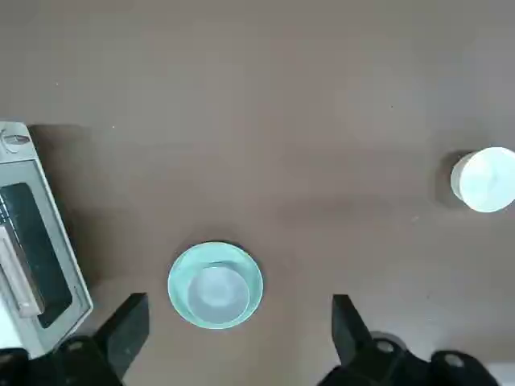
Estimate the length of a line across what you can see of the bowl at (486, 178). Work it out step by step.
Real size ≈ 11.9 cm
Edges: (482, 149), (482, 212)
Size in pixels = 212 - 149 = 63 px
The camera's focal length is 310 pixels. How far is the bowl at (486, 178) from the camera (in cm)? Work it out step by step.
Depth = focal length * real size / size in pixels = 310 * 11.9 / 63 = 58.6 cm
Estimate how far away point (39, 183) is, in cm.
52.6
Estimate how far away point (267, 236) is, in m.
0.61
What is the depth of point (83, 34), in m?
0.53
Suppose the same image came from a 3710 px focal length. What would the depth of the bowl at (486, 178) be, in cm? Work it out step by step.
Depth = focal length * real size / size in pixels = 3710 * 11.9 / 63 = 700.8 cm
